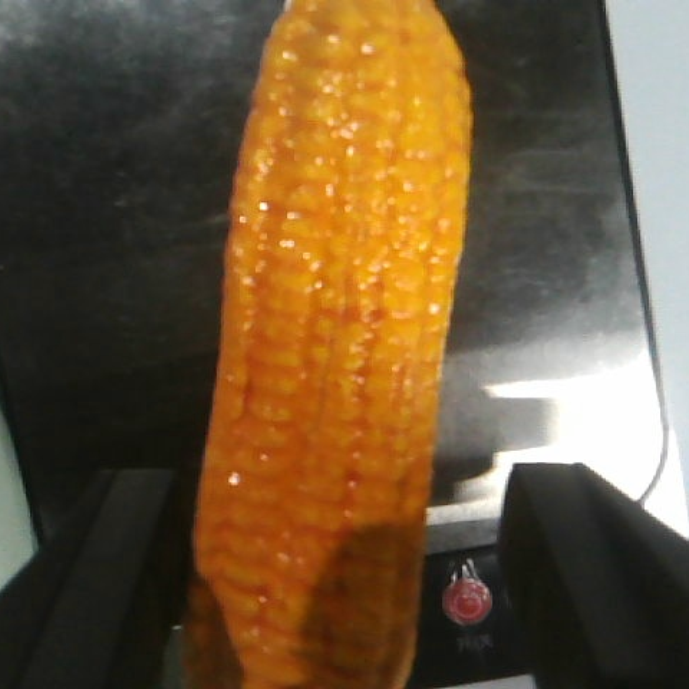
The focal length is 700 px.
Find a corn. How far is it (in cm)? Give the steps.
Location: (348, 236)
Endpoints: (221, 334), (441, 359)
Size in the image = sqrt((441 - 221)**2 + (359 - 334)**2) = 221 px
True size ~ 3.5 cm
Depth = focal length * true size / size in the image = 700 * 3.5 / 221 = 11.1 cm
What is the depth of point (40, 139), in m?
0.14
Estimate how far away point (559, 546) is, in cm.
9.5
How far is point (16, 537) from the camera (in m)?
0.17
